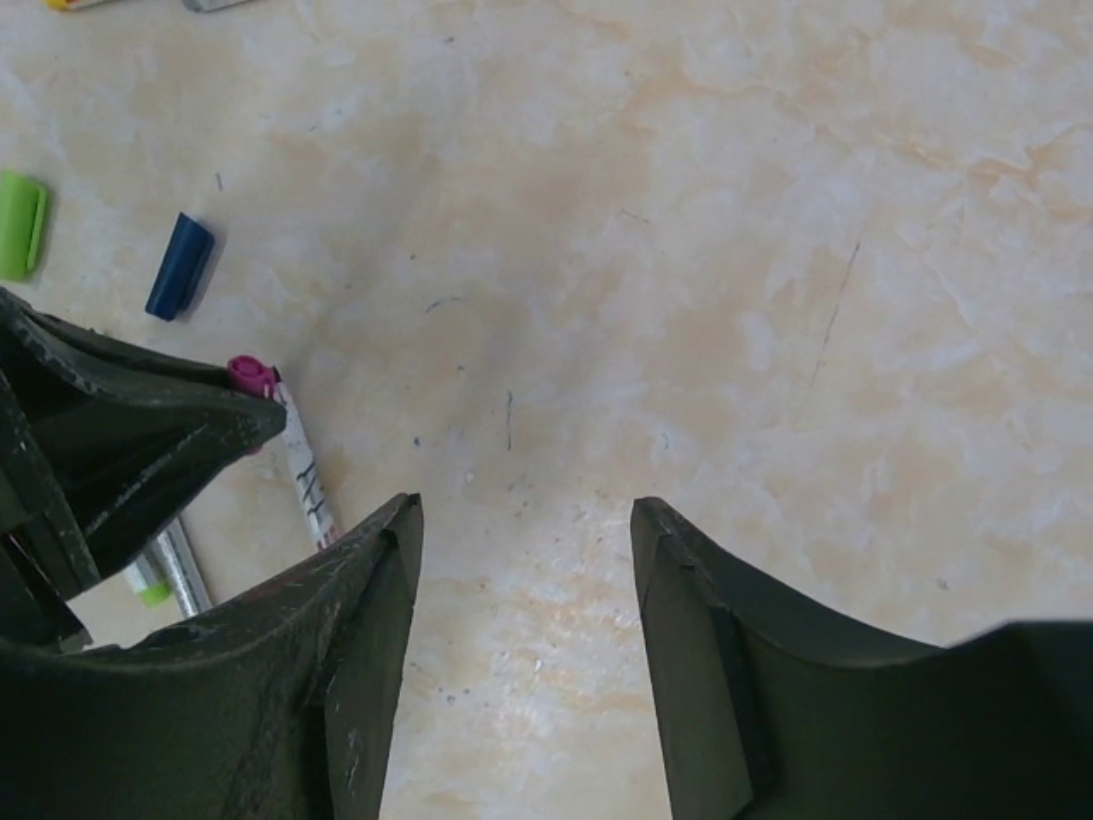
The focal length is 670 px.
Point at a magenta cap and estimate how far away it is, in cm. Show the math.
Location: (257, 380)
Endpoints: (228, 368), (275, 383)
Span in the image = √((275 - 228)² + (383 - 368)²) = 49 px
Physical span ≈ 1.6 cm
Distance from the camera = focal length × physical span / span in the image = 670 × 1.6 / 49 = 21.9 cm
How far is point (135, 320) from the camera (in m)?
0.27
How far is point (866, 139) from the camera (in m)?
0.28
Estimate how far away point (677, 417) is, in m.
0.28
